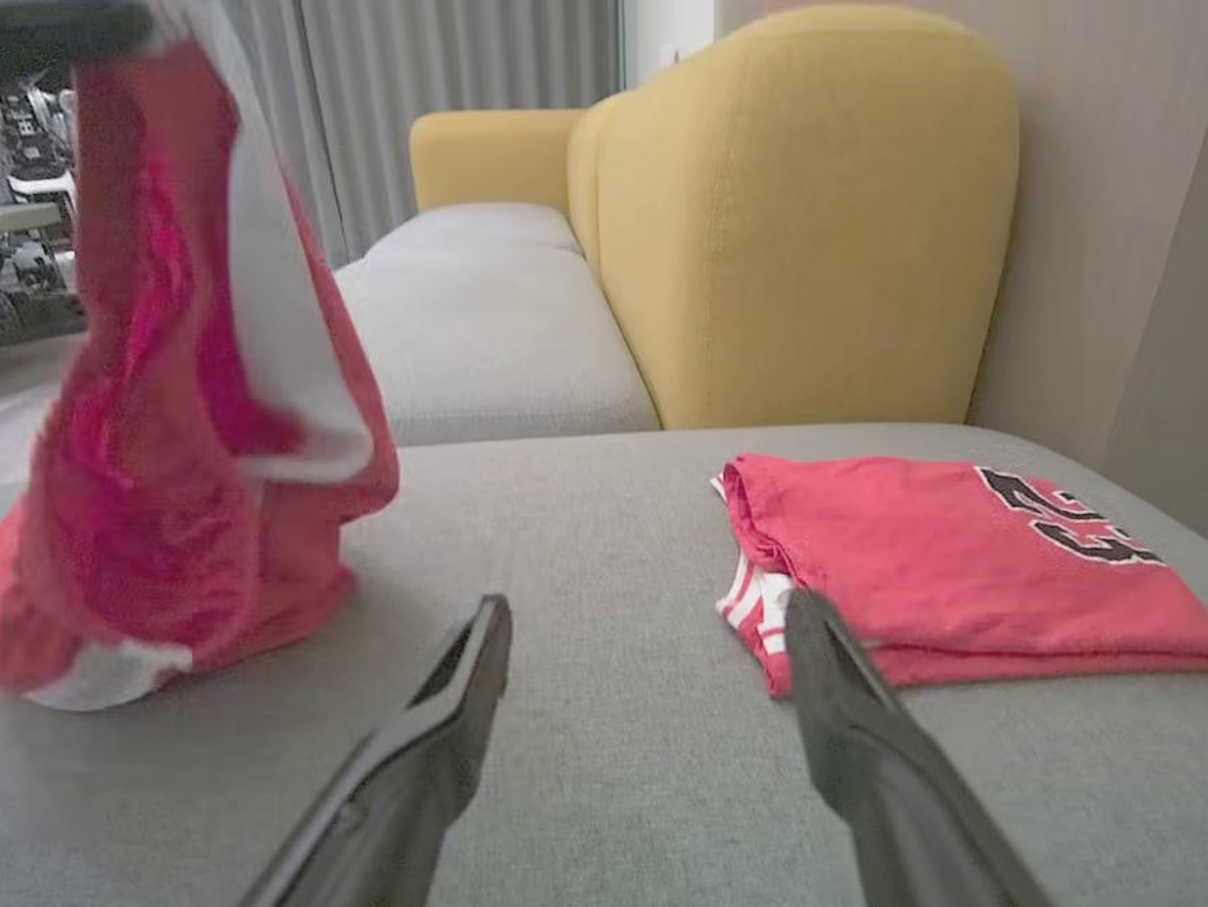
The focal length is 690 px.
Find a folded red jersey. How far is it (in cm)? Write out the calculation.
Pixel: (966, 568)
Edges: (733, 578), (1156, 554)
Size in the image = sqrt((1156 - 733)^2 + (578 - 554)^2) = 424 px
Actual size ≈ 21.5 cm
Depth = focal length * actual size / size in the image = 690 * 21.5 / 424 = 35.0 cm
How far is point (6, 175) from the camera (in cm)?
234.8
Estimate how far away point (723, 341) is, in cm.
66.9
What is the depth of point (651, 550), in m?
0.37
